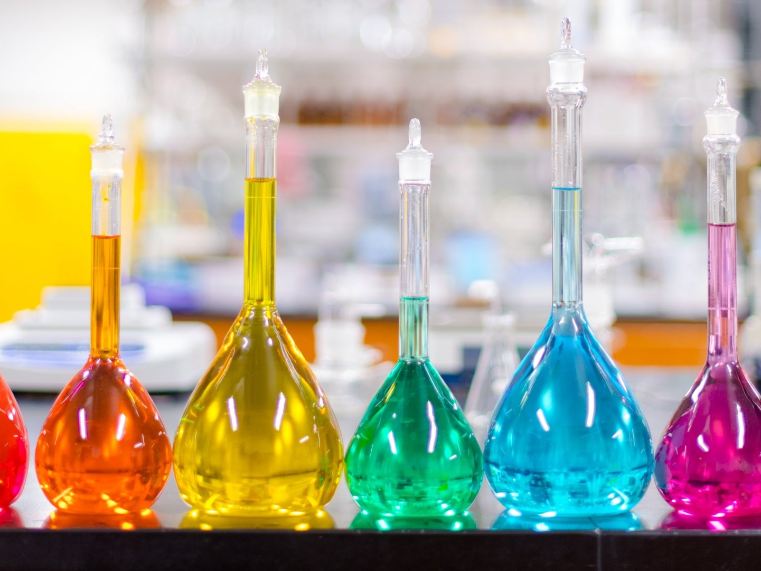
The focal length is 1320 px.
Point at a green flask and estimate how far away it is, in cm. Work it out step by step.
Pixel: (416, 393)
Endpoints: (416, 120), (416, 515)
Size in the image = 515 - 120 = 395 px
Physical size ≈ 24.1 cm
Depth = focal length * physical size / size in the image = 1320 * 24.1 / 395 = 80.5 cm
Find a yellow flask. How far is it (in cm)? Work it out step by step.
Pixel: (259, 376)
Endpoints: (255, 513), (262, 56)
Size in the image = sqrt((262 - 255)^2 + (513 - 56)^2) = 457 px
Physical size ≈ 28.0 cm
Depth = focal length * physical size / size in the image = 1320 * 28.0 / 457 = 80.9 cm
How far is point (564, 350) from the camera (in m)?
0.822
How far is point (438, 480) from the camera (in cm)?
79.5
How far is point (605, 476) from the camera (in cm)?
79.7
